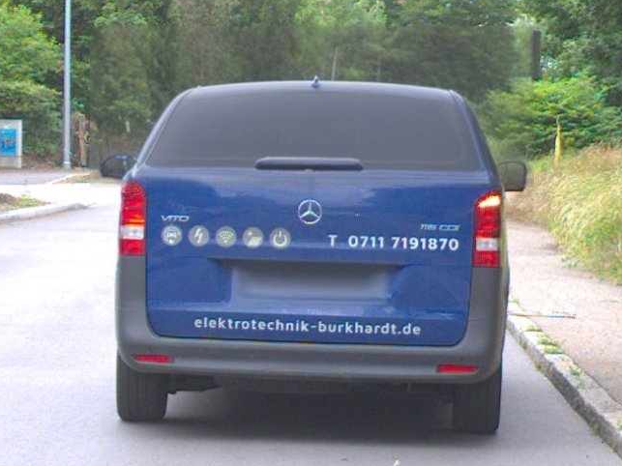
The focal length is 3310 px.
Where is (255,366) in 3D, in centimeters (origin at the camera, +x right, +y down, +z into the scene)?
(-25, 59, 1475)

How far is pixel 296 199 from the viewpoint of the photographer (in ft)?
48.5

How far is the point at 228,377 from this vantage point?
585 inches

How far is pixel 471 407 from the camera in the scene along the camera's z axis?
1576 centimetres

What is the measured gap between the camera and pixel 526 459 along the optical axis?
15023 millimetres

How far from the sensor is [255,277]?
1486 centimetres

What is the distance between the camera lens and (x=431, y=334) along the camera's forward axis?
14.8 metres

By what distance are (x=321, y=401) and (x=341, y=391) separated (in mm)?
154

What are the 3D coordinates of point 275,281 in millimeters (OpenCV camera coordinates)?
(-158, 215, 14639)

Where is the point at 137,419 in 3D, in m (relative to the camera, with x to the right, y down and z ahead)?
(-0.81, 0.87, 15.60)

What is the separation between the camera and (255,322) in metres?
14.8

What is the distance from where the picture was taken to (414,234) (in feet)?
48.6

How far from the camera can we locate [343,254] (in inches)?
584
